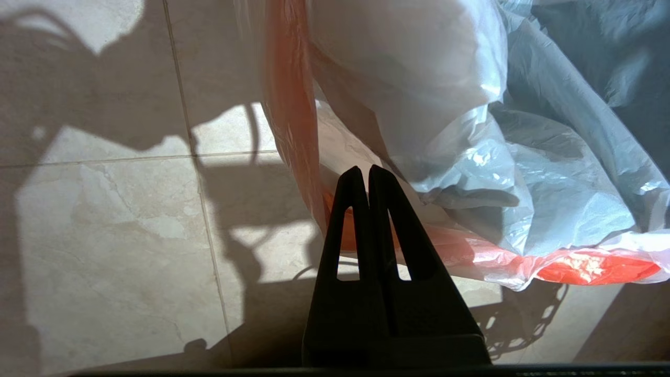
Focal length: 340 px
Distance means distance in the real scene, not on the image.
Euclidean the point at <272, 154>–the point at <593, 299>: 0.736 m
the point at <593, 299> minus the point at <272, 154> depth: 0.319 m
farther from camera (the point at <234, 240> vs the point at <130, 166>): The point at <234, 240>
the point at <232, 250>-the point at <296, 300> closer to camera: The point at <232, 250>
